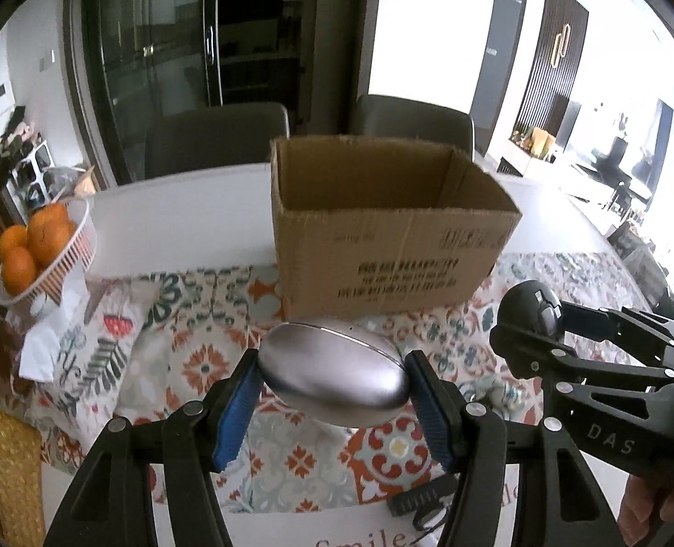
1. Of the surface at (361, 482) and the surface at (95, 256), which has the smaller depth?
The surface at (361, 482)
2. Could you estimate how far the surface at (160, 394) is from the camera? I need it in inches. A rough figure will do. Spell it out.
Nine inches
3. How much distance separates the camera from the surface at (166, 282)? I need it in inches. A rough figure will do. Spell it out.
Thirteen inches
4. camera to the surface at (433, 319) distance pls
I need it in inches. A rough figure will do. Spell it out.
Thirteen inches
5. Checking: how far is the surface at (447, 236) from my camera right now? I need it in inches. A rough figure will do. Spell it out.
Nine inches
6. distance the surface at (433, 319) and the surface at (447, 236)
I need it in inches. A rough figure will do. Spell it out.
Five inches
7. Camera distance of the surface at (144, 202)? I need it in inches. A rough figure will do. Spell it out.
Eighteen inches
